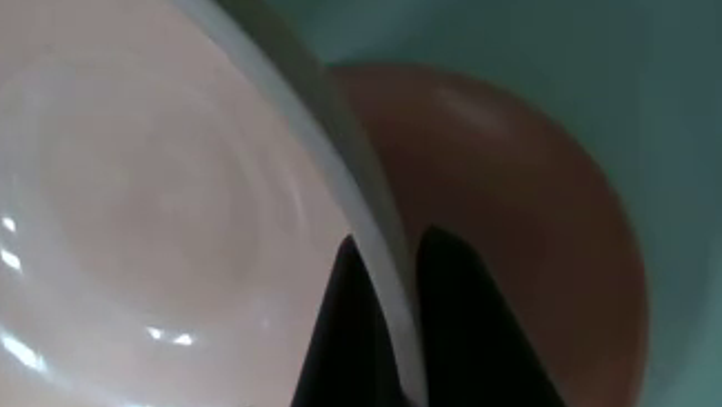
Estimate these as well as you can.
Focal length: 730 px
### Roughly how far is the spot at pixel (7,274) from the spot at pixel (680,274) in the actual scene (centimetres)?
Approx. 16.8 centimeters.

### Find which of the spot at pixel (298,267) and the spot at pixel (680,274) lies farther from the camera.
The spot at pixel (680,274).

### Depth estimate for the spot at pixel (687,45), please. Measure in centimetres.
Approx. 22.6 centimeters.

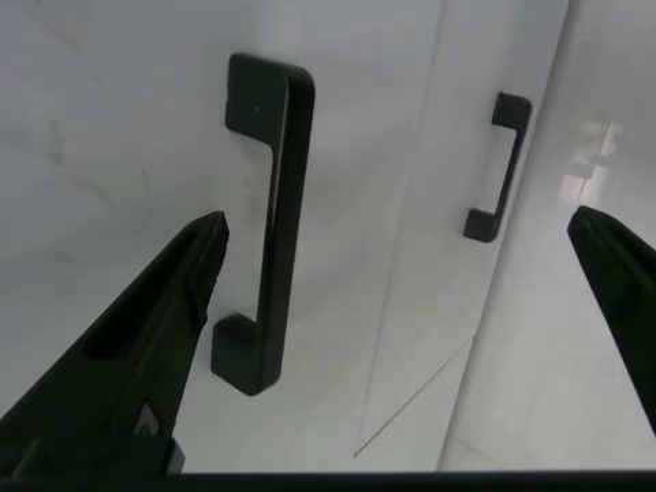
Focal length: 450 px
### Roughly how far is the spot at pixel (155,245) from the spot at pixel (629,425) in the actual scene (centimetres)?
Approx. 54.8 centimeters.

### Find which of the spot at pixel (235,427) and the spot at pixel (629,425) lies farther from the camera.
The spot at pixel (629,425).

### Depth estimate for the spot at pixel (462,432), please. Measure in centimetres.
Approx. 59.4 centimeters.

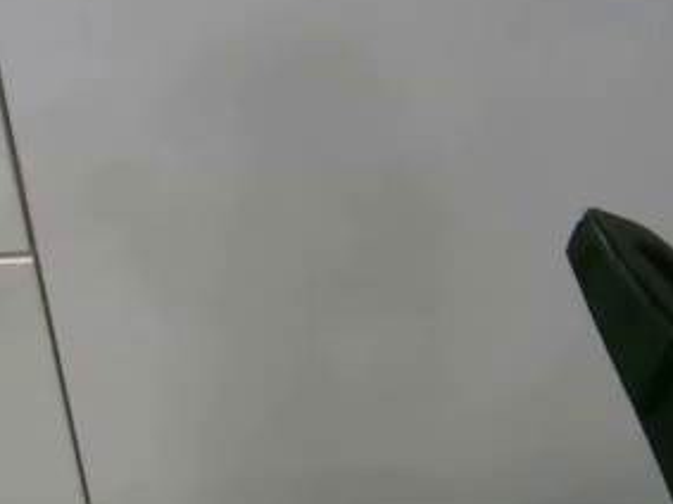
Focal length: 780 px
### Roughly how far is the spot at pixel (303,417) from the spot at pixel (550,391) in the actual scene (centimetres)?
Approx. 12.5 centimeters.

### Find which of the spot at pixel (265,400) and the spot at pixel (53,265) lies farther from the camera.
The spot at pixel (265,400).

### Depth estimate for the spot at pixel (550,391), please. Measure in centimetres.
Approx. 40.7 centimeters.

